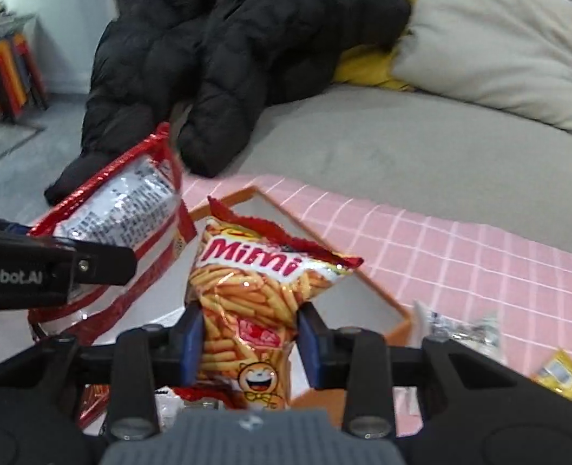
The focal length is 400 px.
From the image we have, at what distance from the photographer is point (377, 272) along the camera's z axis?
459 millimetres

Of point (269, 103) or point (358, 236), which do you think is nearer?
point (358, 236)

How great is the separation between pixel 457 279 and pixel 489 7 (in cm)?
68.5

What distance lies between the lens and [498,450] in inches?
1.96

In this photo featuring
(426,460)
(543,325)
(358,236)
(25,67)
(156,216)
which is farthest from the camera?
(25,67)

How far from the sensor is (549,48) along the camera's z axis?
2.302 feet

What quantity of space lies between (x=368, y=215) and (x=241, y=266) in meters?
0.416

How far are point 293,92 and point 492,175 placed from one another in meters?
0.445

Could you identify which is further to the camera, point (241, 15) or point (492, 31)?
point (492, 31)

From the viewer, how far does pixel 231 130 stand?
639mm

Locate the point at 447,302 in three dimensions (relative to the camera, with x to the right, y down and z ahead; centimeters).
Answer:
(17.7, 7.7, 41.5)

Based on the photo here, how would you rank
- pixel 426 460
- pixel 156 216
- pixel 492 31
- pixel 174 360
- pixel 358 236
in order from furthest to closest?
pixel 492 31 > pixel 358 236 > pixel 156 216 > pixel 174 360 > pixel 426 460

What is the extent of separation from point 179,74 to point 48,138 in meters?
1.647

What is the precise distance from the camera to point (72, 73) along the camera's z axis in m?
2.128

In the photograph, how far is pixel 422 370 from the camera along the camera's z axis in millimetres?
87

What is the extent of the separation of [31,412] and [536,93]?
0.908m

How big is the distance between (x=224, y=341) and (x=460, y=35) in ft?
2.813

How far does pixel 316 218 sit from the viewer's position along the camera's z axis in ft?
1.766

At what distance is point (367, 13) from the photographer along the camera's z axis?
2.273ft

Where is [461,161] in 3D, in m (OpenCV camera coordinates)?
(0.293, -0.115, 0.620)

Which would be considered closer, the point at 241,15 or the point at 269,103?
the point at 241,15

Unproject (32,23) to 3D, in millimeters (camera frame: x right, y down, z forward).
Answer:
(-1629, -1358, 1996)

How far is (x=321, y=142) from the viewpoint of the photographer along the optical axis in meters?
0.701
